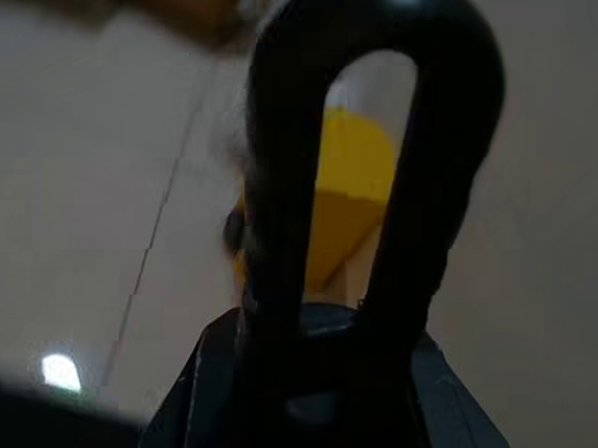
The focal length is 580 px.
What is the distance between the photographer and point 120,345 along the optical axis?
825 millimetres

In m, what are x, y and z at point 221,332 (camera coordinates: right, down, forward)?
(-0.012, 0.016, 0.086)

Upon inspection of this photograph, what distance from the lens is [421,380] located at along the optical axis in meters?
0.077

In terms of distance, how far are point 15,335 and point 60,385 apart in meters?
0.096

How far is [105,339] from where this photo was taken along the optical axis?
2.688 ft

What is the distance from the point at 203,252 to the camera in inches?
39.04

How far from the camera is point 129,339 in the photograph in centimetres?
83.5

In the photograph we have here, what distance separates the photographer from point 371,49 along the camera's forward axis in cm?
6.2

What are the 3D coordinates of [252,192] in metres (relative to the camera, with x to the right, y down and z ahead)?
(-0.005, -0.003, 0.064)

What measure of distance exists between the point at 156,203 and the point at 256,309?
3.208ft

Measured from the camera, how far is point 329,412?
0.074 metres

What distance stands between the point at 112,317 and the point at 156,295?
0.080m

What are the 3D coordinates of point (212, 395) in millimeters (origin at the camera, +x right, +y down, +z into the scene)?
(-11, 22, 73)

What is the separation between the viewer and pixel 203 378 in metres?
0.076

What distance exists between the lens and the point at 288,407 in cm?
7.2
